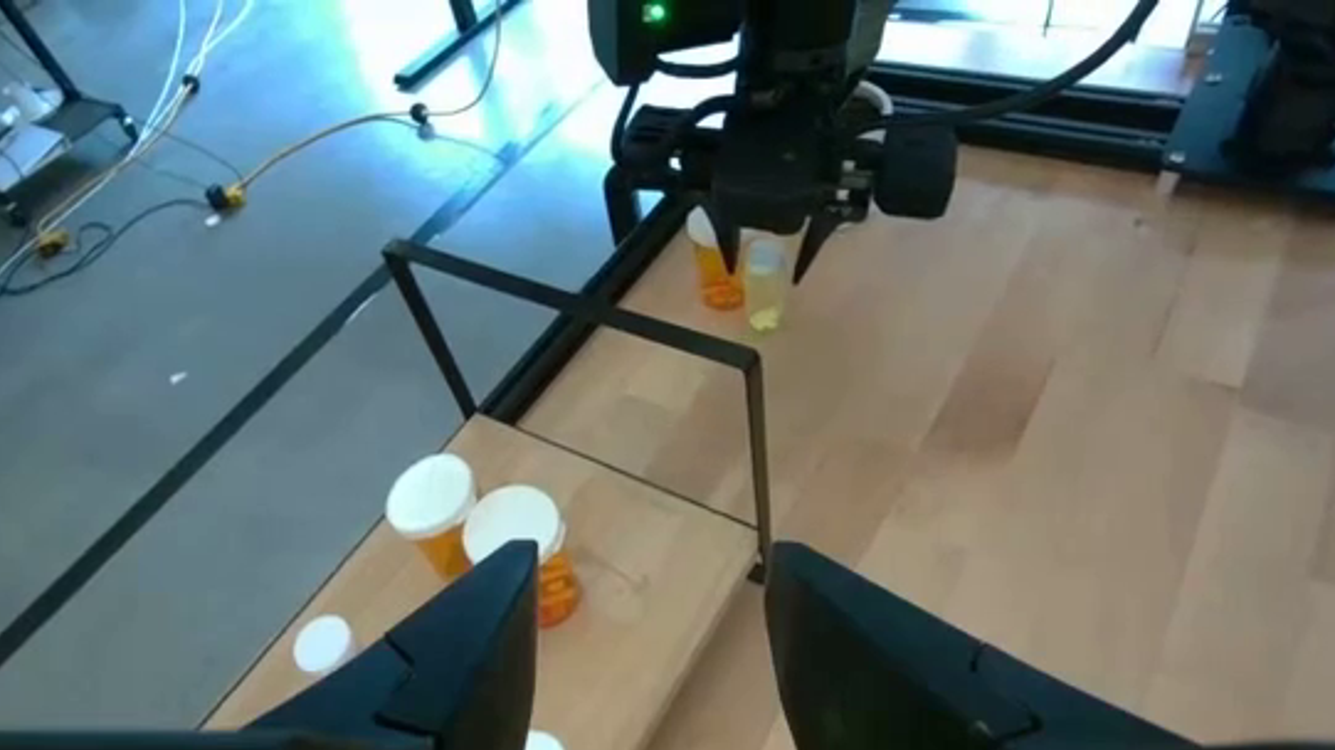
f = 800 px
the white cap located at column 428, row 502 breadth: 4.4 cm
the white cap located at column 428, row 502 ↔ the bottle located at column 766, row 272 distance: 28.4 cm
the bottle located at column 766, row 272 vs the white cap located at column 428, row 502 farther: the bottle
